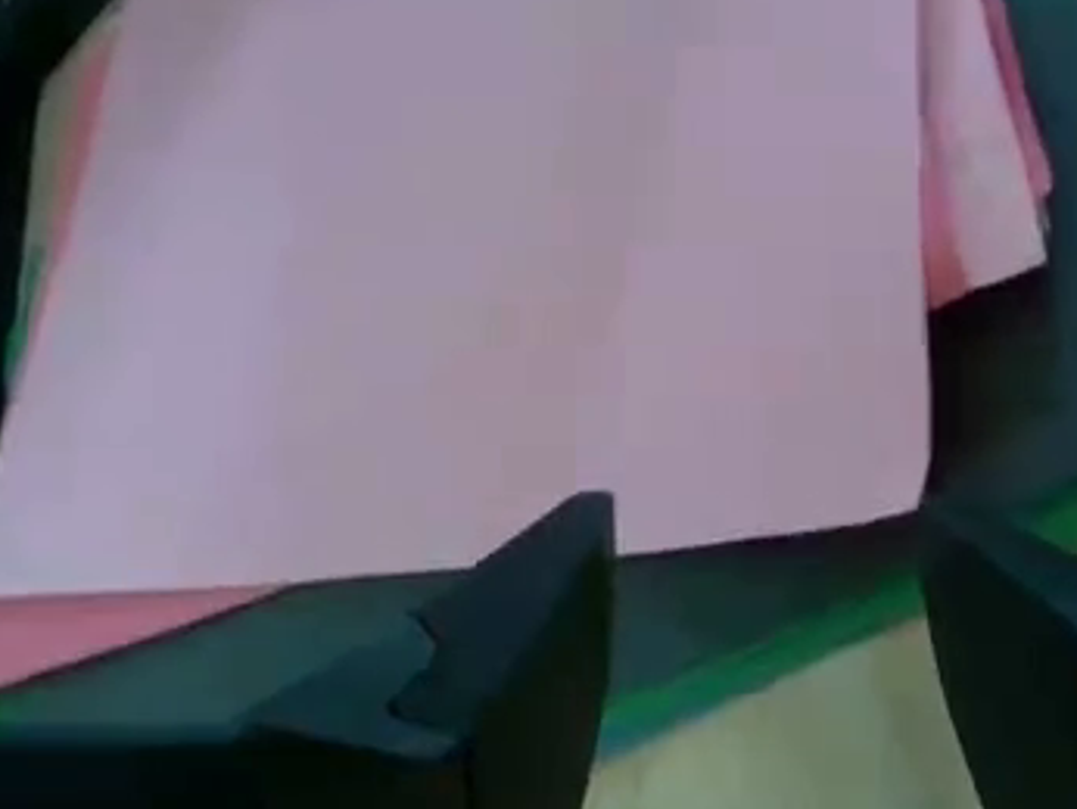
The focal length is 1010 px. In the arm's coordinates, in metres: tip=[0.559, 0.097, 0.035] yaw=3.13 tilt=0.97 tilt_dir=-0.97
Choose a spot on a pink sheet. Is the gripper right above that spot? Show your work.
Pink sheet: at (29, 636)
Spot straight below the gripper: (883, 572)
Gap right in the picture ≈ -0.239 m
Gap up in the picture ≈ 0.011 m, after correcting for the viewing angle (in raw pixels, the point is below the landing spot)
Picture right, in the arm's axes = (cos(yaw), sin(yaw)) = (cos(3.13), sin(3.13)) = (-1.000, 0.012)
Picture up, in the arm's axes = (-sin(yaw), cos(yaw)) = (-0.012, -1.000)
Move = gap right × picture right + gap up × picture up = -0.239 × (-1.000, 0.012) + 0.011 × (-0.012, -1.000) = (0.239, -0.014) m
Goal = tip + move = (0.559, 0.097) + (0.239, -0.014) = (0.798, 0.083) m
Distance to move = √(0.239² + (-0.014)²) = 0.239 m
Lined up (within 0.02 m)? 0.239 ≥ 0.02, so no
